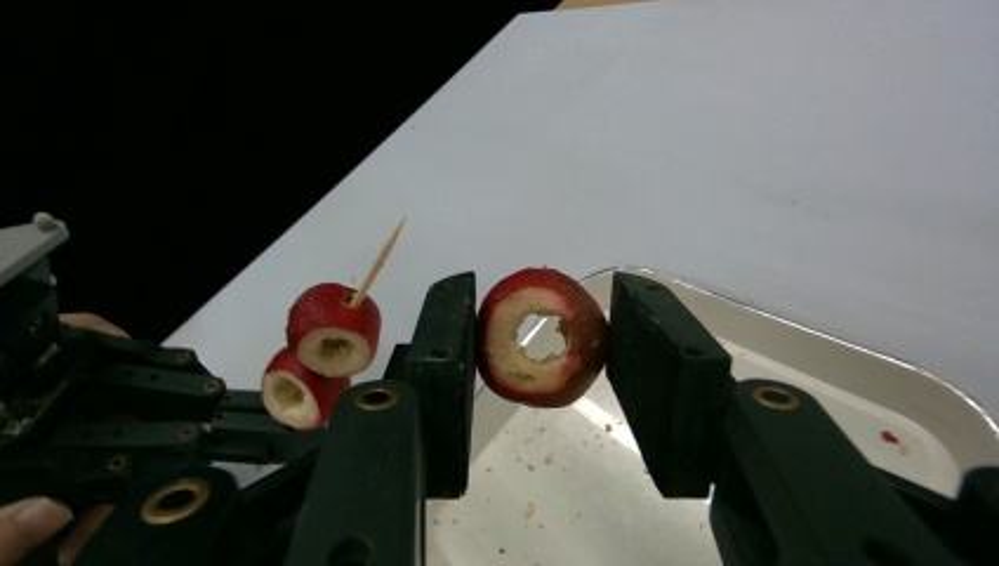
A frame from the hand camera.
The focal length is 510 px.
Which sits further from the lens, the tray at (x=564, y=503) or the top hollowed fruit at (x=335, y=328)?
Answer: The tray is farther.
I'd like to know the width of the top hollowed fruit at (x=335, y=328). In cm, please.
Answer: I'd put it at 2.9 centimeters.
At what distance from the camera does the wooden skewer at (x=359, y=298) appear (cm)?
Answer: It's about 16.3 centimeters away.
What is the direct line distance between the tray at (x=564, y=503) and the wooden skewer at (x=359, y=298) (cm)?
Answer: I'd say 10.3 centimeters.
